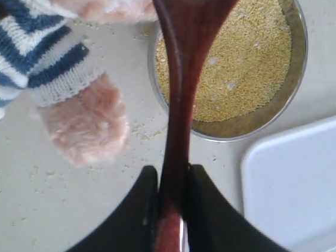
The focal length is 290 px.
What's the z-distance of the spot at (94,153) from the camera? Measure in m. 0.18 m, roughly.
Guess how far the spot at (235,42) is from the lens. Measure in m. It's roughly 0.25 m from the lens.
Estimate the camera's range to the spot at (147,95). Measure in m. Its depth is about 0.28 m.
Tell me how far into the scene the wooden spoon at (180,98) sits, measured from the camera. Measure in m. I'd say 0.10 m.
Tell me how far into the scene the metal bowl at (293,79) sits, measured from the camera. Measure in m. Close to 0.26 m.
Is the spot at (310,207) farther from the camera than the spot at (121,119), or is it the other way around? The spot at (310,207) is the farther one.
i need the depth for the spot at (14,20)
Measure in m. Close to 0.14 m.
